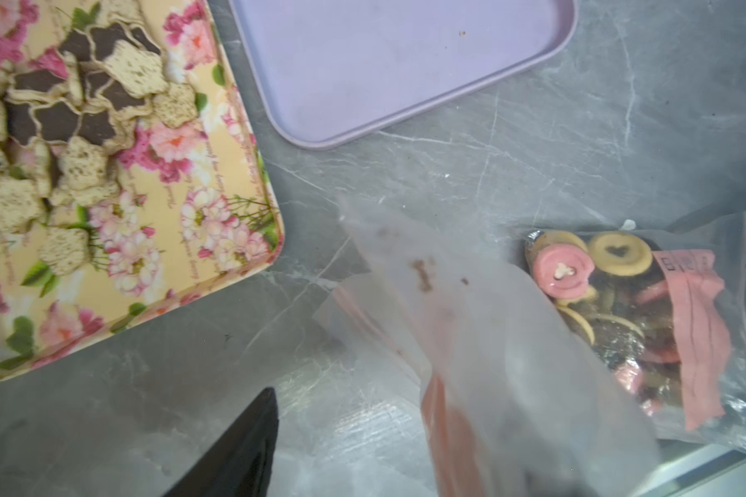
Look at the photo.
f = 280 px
Which direction, right or left, would you tug the floral tray @ <190, 230> to get it farther from the middle of the image? left
With the camera held level facing south, which way from centre lies the floral tray @ <190, 230>, east or west? east
